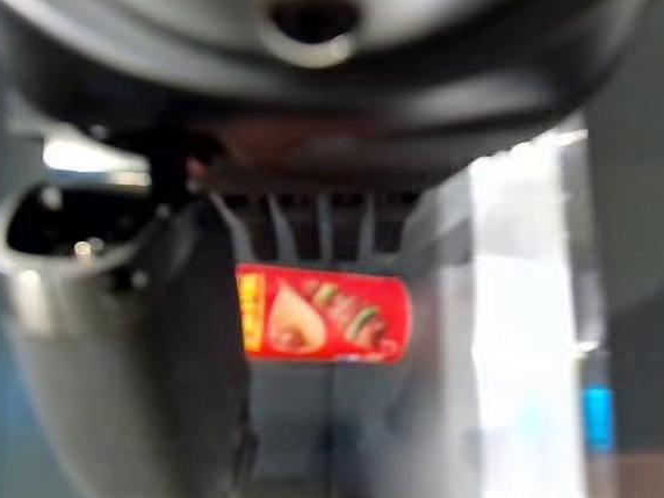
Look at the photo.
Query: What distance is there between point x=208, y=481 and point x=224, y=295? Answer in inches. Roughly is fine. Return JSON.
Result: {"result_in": 2}
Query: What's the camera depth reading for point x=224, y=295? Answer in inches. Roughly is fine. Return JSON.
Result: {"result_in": 3}
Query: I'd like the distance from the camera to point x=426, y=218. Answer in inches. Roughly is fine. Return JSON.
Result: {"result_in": 10}
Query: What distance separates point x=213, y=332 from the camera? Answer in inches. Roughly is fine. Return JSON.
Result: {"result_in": 3}
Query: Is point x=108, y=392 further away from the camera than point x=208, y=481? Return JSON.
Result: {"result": false}
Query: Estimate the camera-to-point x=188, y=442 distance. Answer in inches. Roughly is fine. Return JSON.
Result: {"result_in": 3}
